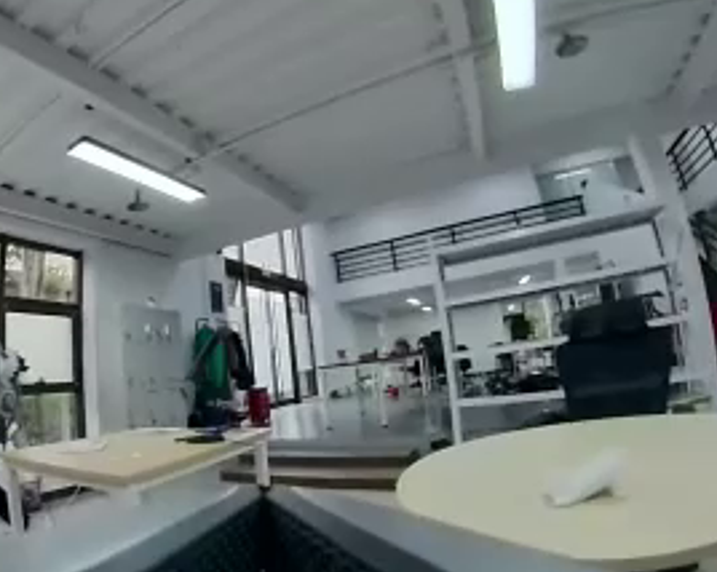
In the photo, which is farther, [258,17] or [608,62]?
[608,62]

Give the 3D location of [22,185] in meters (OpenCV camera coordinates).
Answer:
(-2.946, -0.936, 2.764)

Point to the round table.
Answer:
(659, 503)

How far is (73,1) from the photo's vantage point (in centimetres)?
139.4

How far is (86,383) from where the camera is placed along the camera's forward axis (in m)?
3.544

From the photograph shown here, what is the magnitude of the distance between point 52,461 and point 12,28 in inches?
82.73

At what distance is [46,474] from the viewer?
47.50 inches

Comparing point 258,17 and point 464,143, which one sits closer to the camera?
point 258,17

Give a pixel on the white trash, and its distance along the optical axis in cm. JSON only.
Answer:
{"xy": [587, 479], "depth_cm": 70.9}

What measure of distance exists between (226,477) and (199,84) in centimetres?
341.4

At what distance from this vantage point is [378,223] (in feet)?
19.744

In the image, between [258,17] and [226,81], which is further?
[226,81]

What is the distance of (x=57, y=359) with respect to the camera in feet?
10.950

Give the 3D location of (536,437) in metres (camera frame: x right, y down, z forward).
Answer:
(0.596, 0.487, 1.274)

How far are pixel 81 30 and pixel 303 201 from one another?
9.435ft

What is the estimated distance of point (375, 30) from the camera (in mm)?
2165

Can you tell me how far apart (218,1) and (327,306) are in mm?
4451

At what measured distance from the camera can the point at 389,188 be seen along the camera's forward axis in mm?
4055

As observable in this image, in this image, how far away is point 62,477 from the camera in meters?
1.172
